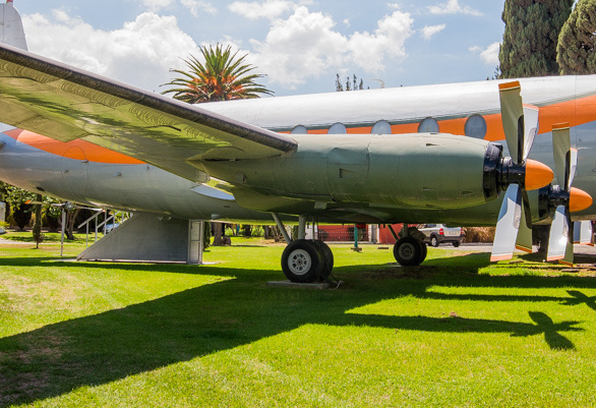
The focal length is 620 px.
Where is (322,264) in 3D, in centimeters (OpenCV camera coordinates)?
(48, 114, 1196)

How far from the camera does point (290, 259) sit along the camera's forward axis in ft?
39.6

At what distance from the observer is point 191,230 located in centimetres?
1716

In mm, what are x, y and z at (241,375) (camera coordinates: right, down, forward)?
(-528, 1592, 5845)

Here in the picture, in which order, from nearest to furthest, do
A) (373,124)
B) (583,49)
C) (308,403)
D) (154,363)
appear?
(308,403)
(154,363)
(373,124)
(583,49)

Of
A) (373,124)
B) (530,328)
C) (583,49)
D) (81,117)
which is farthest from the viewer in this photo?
(583,49)

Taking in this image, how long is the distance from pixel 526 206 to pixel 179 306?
556 centimetres

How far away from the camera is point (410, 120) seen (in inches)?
496

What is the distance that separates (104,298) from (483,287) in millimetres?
7010

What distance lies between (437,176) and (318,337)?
3304mm

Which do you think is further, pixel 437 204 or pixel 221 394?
pixel 437 204

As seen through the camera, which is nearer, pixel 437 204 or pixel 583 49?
pixel 437 204

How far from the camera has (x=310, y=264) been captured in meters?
11.9

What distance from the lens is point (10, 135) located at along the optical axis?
16.5m

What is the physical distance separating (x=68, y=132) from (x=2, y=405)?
655cm

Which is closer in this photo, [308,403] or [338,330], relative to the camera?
[308,403]

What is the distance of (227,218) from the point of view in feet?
50.7

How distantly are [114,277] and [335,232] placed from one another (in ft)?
119

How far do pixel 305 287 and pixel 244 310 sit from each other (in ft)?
8.28

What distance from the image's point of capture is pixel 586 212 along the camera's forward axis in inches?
480

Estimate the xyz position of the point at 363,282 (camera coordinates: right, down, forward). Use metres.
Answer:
(1.34, 1.59, 12.75)

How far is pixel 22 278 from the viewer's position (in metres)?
12.9

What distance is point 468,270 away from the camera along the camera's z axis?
1570 cm
